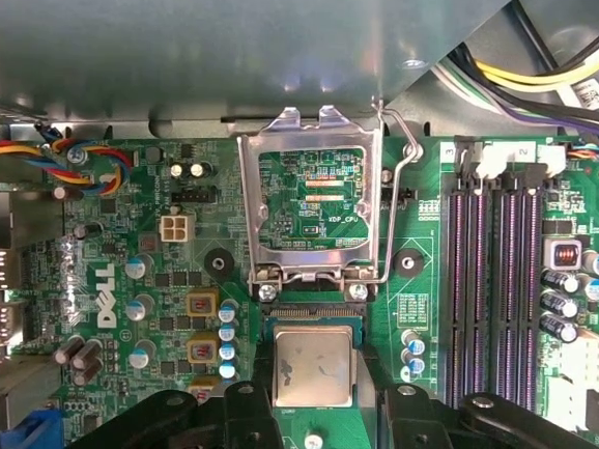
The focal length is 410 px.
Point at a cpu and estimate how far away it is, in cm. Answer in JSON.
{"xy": [313, 367], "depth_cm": 15.6}
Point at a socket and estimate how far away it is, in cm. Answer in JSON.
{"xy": [308, 314], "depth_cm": 15.9}
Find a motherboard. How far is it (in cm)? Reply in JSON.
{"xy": [424, 225], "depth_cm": 16.1}
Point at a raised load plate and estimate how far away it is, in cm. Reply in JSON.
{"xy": [248, 212], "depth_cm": 14.3}
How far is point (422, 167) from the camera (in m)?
0.159
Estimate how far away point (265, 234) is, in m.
0.162
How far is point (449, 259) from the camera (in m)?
0.155
